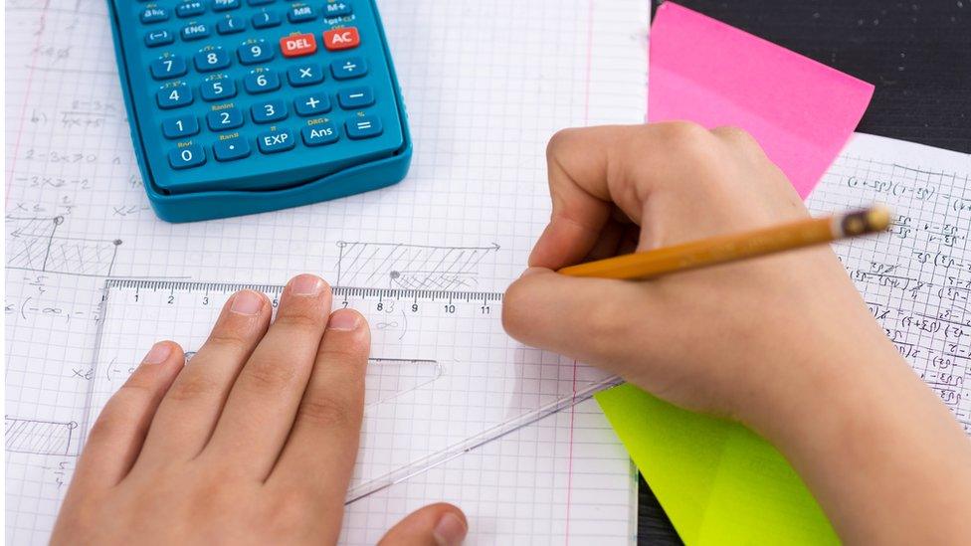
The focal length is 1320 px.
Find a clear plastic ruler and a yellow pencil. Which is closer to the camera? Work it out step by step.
Clear plastic ruler: at (406, 371), depth ≈ 40.1 cm
Yellow pencil: at (735, 245), depth ≈ 31.9 cm
Depths: 31.9 < 40.1
Closer to the camera: yellow pencil
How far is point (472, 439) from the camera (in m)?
0.393
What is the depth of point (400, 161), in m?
0.418
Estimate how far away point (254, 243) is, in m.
0.420
